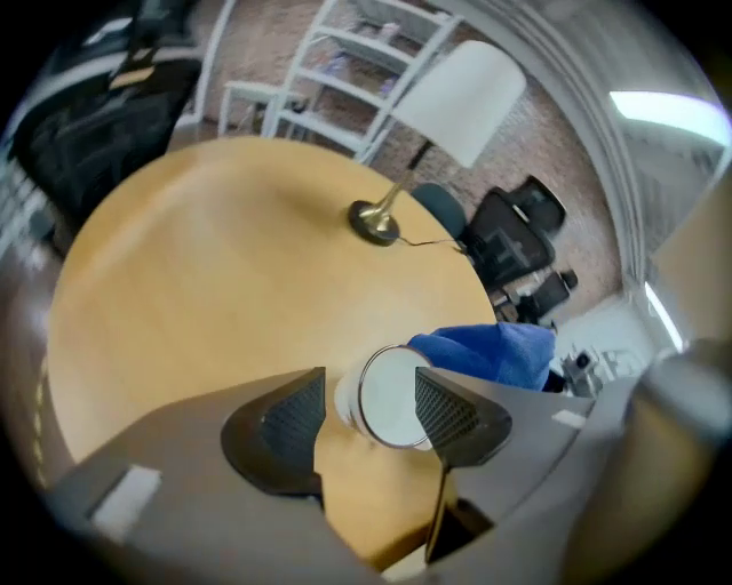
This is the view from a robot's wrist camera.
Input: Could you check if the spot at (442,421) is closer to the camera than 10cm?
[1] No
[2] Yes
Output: 2
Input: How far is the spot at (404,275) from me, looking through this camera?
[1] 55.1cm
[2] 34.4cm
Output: 2
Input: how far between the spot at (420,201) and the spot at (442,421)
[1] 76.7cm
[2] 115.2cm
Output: 2
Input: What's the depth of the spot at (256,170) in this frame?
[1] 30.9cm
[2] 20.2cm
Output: 1
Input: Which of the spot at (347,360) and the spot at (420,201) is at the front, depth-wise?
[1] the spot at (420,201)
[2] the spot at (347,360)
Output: 2
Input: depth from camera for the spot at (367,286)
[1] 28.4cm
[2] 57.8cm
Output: 1
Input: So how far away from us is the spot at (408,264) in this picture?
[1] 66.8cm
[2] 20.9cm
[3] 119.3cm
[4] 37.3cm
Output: 4
